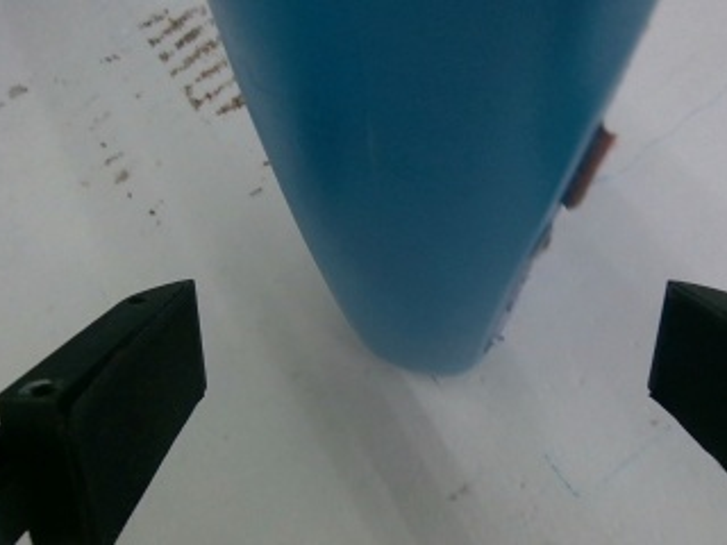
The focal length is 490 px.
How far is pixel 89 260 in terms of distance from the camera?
0.617 feet

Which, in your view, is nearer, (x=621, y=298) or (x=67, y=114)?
(x=621, y=298)

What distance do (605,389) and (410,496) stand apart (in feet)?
0.22

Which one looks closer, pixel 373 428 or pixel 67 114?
pixel 373 428

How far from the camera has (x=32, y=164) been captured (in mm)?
207

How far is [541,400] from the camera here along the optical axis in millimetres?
151

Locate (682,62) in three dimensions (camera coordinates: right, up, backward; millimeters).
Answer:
(123, 81, -184)

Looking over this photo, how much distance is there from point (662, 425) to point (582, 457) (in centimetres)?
2.6

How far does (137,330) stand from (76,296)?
12.9cm

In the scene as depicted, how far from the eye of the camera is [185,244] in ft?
0.61

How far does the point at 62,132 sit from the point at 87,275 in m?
0.07

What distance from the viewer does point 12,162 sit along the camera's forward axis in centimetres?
20.9

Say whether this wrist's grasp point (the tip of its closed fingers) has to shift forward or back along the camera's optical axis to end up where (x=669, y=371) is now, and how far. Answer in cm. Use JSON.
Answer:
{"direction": "back", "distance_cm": 2.2}

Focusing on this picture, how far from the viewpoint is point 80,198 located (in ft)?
0.65

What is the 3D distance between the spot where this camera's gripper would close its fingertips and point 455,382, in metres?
0.05

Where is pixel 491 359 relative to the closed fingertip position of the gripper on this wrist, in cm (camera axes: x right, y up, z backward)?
(2.8, -2.0, -4.5)

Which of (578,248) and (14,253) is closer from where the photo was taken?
(578,248)

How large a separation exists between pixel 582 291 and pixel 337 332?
82 millimetres

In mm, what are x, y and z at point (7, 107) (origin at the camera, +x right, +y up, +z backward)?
(-155, 72, -220)

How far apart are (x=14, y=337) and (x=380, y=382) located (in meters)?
0.13

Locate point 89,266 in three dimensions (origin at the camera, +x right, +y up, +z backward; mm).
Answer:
(-102, 2, -187)

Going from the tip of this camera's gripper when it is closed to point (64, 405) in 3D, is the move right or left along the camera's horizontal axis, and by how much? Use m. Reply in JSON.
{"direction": "left", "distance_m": 0.048}

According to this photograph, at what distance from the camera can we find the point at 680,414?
0.287 feet

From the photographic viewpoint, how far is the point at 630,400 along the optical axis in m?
0.15

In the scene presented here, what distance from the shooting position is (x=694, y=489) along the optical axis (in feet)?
0.45

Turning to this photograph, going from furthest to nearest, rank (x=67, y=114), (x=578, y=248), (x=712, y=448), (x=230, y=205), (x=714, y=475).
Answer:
(x=67, y=114) > (x=230, y=205) > (x=578, y=248) > (x=714, y=475) > (x=712, y=448)

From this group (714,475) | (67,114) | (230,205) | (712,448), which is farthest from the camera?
(67,114)
